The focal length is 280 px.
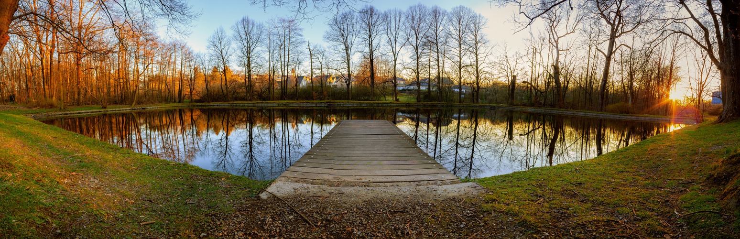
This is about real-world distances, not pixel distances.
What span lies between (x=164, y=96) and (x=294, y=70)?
16.6 m

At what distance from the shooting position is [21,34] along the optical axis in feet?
22.4

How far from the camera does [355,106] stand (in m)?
28.9

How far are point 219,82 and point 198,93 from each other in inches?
158

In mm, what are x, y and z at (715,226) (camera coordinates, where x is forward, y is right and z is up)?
(2154, 2626, -811)

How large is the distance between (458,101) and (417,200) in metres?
34.1

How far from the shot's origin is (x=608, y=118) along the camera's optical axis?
56.0 feet

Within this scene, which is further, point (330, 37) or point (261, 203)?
point (330, 37)

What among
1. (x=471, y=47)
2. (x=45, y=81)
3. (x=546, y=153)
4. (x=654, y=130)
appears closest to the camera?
(x=546, y=153)

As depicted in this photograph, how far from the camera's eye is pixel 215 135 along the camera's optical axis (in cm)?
1038

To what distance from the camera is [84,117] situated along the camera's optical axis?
15.1 m

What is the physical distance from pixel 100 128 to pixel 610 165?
52.3 ft

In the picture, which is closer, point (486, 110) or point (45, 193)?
point (45, 193)

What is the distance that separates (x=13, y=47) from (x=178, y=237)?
30646 mm

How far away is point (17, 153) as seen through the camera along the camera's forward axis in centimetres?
339

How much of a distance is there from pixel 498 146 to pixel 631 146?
308 cm

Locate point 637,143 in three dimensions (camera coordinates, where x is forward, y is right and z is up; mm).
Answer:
(6828, 6448, -581)

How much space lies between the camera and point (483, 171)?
20.1 ft

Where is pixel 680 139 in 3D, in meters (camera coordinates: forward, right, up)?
(6.15, 6.72, -0.43)

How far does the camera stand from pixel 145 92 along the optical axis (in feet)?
100.0

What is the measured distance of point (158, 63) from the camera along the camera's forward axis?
27.5 m

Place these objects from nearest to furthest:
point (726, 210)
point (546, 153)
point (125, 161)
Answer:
point (726, 210)
point (125, 161)
point (546, 153)

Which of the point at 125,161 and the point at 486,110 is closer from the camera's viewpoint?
the point at 125,161
